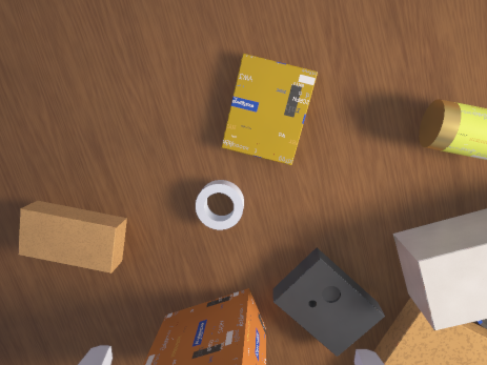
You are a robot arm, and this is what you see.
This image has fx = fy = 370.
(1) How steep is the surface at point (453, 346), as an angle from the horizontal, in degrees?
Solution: 0
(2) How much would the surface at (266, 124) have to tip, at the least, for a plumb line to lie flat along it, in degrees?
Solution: 90
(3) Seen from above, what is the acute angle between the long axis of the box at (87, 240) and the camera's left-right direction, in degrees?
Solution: 10
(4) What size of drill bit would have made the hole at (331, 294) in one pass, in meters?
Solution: 0.02
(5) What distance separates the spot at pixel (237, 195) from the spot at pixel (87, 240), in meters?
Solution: 0.17
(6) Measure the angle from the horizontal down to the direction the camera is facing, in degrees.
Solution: 76
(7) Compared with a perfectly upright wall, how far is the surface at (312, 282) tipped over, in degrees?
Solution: 90
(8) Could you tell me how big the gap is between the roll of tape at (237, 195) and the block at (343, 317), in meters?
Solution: 0.09
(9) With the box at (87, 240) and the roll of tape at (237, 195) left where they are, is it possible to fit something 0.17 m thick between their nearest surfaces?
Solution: no
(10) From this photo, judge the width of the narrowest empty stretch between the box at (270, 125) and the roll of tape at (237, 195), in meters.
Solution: 0.04
